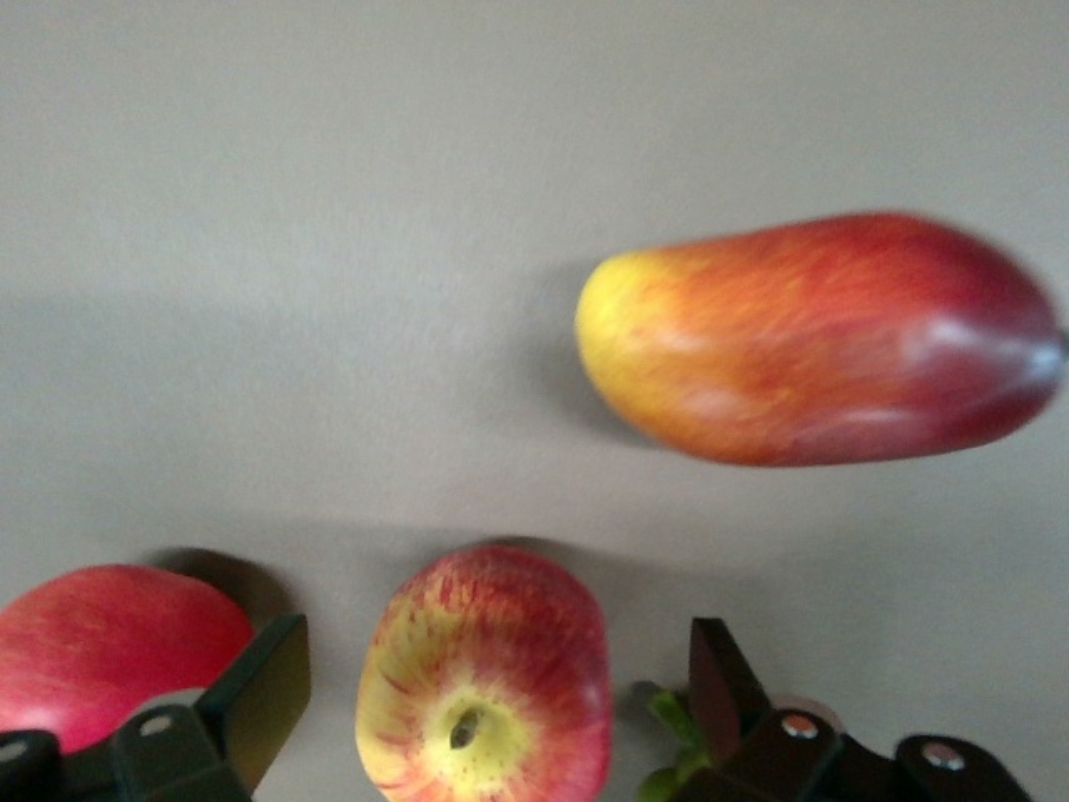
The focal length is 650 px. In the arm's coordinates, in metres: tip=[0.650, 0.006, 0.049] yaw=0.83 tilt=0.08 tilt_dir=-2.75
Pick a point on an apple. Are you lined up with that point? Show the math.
Apple: pixel (485, 697)
Going straight down, the gripper lands at: (499, 653)
Error right in the image ≈ -0.002 m
Error up in the image ≈ -0.007 m
Image right, in the arm's axes = (cos(yaw), sin(yaw)) = (cos(0.83), sin(0.83)) = (0.675, 0.738)
Image up, in the arm's axes = (-sin(yaw), cos(yaw)) = (-0.738, 0.675)
Move = error right × image right + error up × image up = -0.002 × (0.675, 0.738) + (-0.007) × (-0.738, 0.675) = (0.004, -0.006) m
Goal = tip + move = (0.650, 0.006) + (0.004, -0.006) = (0.654, 0.000) m
Length of the move = √(0.004² + (-0.006)²) = 0.007 m
Lined up (within 0.02 m)? 0.007 < 0.02, so yes
